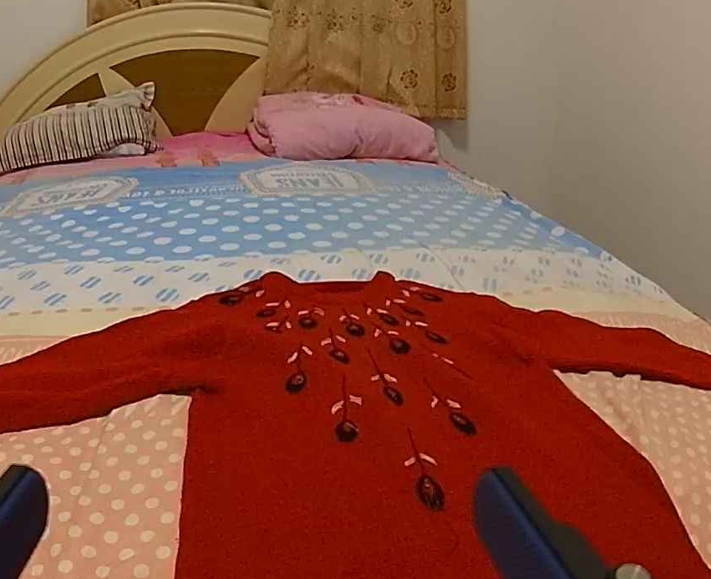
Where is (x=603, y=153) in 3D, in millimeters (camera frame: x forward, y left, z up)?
(1855, -1020, 549)

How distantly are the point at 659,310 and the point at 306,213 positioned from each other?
24.45 inches

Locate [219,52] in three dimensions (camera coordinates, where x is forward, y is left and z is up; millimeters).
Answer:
(1702, 465, 883)

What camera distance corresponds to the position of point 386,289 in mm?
624

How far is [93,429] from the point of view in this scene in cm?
35.3

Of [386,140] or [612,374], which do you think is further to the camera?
[386,140]

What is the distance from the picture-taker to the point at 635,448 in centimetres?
36.9

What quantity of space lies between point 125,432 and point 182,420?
1.81 inches

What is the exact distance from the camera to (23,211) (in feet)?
3.076

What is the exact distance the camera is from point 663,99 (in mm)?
1476

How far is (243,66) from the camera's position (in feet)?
5.719

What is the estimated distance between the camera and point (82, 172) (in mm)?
1279

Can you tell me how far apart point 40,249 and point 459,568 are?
0.738 metres

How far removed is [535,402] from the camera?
0.425 meters

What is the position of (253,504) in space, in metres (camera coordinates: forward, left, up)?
(0.292, 0.060, -0.132)

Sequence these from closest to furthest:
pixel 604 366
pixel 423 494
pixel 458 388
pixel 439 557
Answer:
pixel 439 557
pixel 423 494
pixel 458 388
pixel 604 366

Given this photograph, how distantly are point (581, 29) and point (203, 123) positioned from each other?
1.591 metres

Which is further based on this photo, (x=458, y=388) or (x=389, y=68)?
(x=389, y=68)

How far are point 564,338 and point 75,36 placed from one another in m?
1.886

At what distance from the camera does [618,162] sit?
1.778m

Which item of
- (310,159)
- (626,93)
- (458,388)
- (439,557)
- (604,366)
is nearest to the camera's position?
(439,557)

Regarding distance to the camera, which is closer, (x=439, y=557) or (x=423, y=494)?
(x=439, y=557)

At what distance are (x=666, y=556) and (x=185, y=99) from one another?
1908 millimetres
